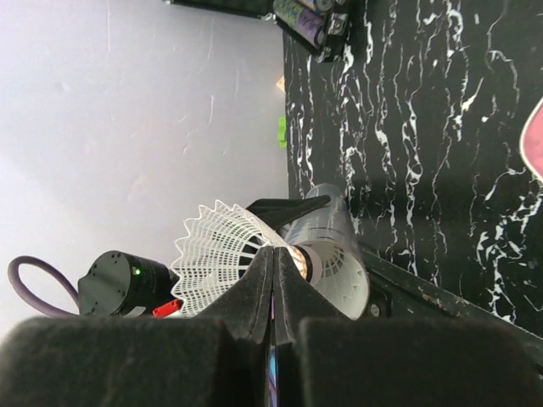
Input: Distance from camera to pixel (469,108): does it exceed 0.18 metres? (Y/N)
Output: Y
Input: Camera distance of pixel (377,275)? Answer in a sentence.
Output: The depth of pixel (377,275) is 0.550 metres.
Input: Pixel (298,62) and pixel (28,146): distance? Answer in a sentence.
Output: A string stretched from pixel (298,62) to pixel (28,146) would measure 0.519 metres.
